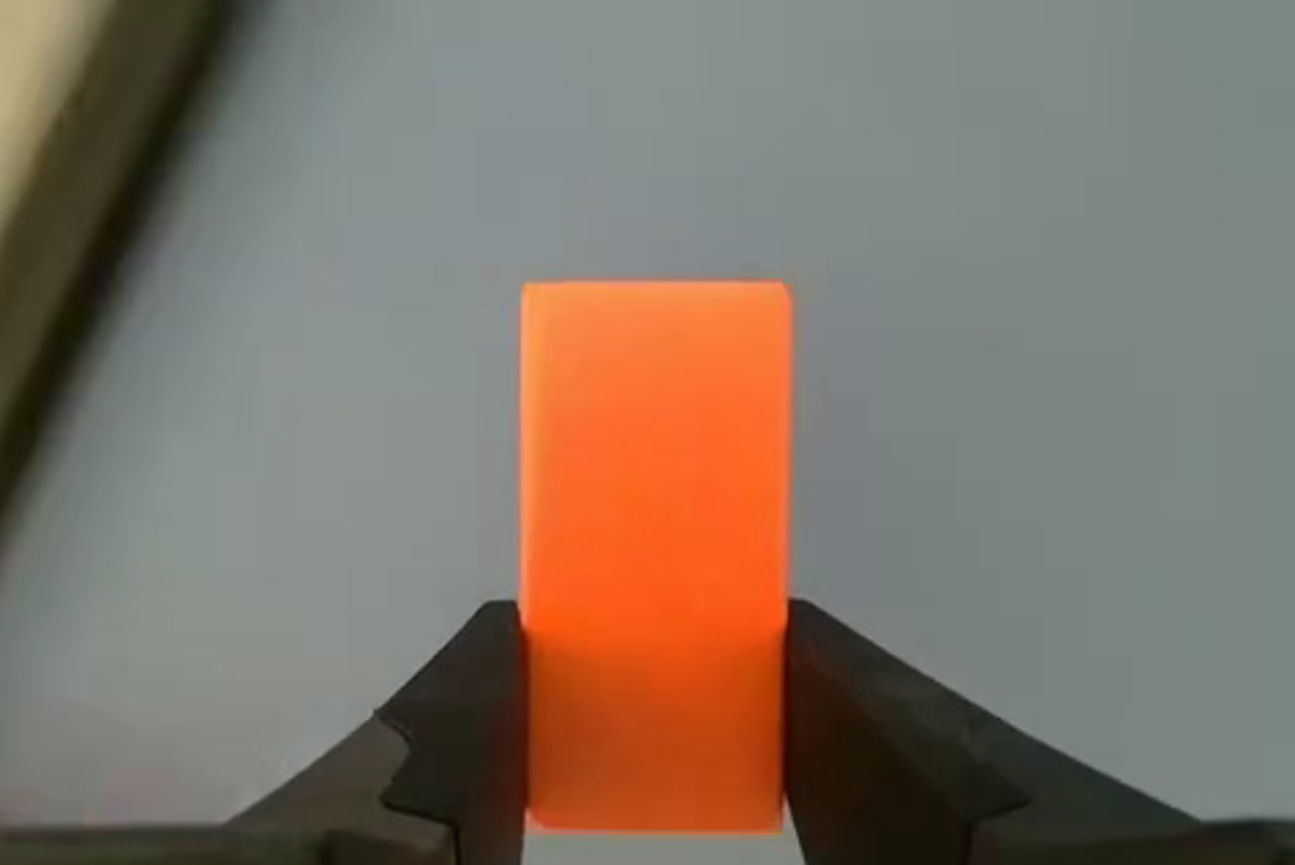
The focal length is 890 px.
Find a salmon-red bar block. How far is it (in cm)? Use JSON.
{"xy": [658, 367], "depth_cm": 9.6}
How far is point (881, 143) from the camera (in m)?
0.163
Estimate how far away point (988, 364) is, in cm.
16.3
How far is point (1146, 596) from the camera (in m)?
0.161
